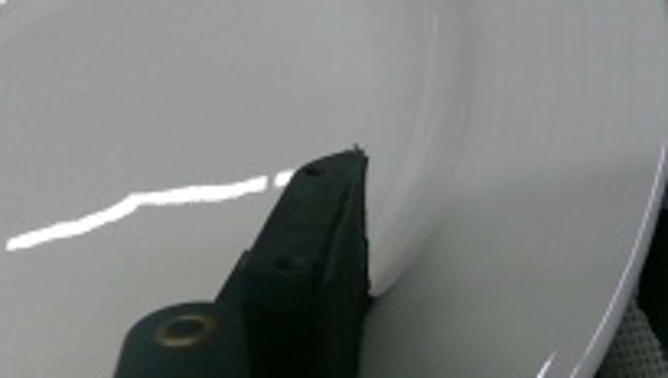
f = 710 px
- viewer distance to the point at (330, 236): 7.6 cm
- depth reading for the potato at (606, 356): Potato not found
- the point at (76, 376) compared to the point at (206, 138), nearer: The point at (76, 376)
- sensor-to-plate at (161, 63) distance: 16.8 cm
